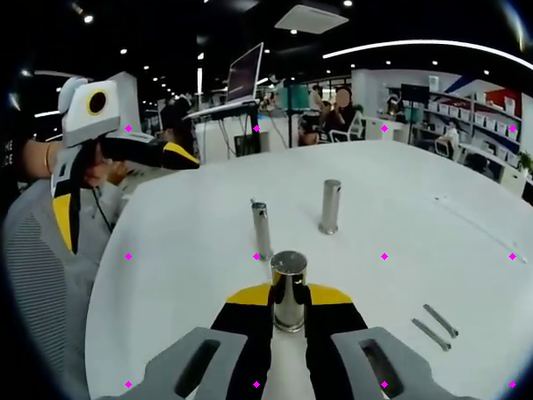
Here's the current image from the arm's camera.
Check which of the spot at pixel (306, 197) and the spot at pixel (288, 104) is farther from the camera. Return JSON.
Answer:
{"answer": "spot at pixel (288, 104)"}
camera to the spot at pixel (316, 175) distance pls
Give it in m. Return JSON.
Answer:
{"answer_m": 0.39}
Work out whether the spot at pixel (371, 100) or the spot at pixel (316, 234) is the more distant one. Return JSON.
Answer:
{"answer": "spot at pixel (371, 100)"}
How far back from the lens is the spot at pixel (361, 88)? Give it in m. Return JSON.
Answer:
{"answer_m": 4.44}
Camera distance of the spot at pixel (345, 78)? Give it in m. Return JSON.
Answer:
{"answer_m": 4.50}
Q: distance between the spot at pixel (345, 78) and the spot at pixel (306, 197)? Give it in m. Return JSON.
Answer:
{"answer_m": 6.10}
